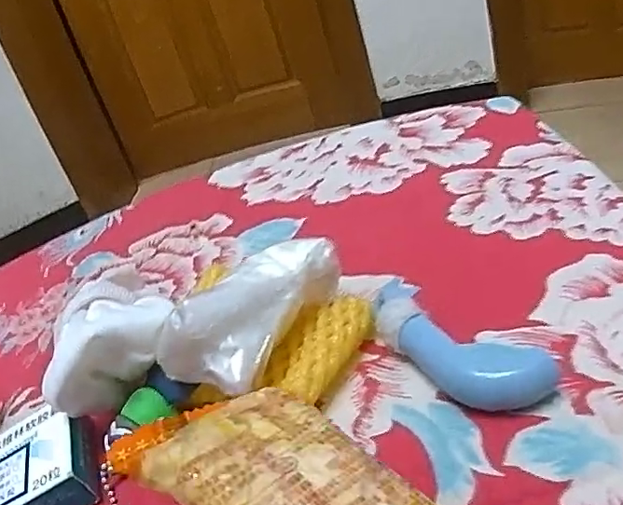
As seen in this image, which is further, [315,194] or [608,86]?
[608,86]

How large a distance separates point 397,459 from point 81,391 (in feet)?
0.393

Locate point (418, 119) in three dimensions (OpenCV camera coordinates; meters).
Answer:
(0.070, -0.095, 0.387)

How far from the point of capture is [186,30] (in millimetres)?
1747

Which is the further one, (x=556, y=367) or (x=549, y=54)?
(x=549, y=54)

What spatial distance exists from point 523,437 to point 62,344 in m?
0.165

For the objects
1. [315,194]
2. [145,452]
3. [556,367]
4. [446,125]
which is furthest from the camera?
[446,125]

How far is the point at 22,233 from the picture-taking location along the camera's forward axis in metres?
1.846

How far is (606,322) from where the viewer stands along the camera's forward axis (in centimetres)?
18.9

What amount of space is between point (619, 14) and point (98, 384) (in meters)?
2.096

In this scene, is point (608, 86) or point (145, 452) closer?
point (145, 452)

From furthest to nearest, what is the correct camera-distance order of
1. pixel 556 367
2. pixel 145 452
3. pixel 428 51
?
pixel 428 51 → pixel 556 367 → pixel 145 452

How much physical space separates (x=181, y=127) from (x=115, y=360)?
6.064 feet

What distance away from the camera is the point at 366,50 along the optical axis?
157.0 centimetres

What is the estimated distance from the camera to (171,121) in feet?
6.335

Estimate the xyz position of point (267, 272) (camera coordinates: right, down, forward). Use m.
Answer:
(-0.016, 0.007, 0.204)

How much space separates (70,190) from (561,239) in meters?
1.792

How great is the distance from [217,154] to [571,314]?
187.6cm

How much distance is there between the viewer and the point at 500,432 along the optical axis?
164 mm

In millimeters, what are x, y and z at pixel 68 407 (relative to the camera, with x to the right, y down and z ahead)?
(-95, 53, 201)

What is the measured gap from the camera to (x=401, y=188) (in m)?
0.311

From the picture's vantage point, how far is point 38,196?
5.820 ft

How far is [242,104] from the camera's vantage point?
1.885 meters
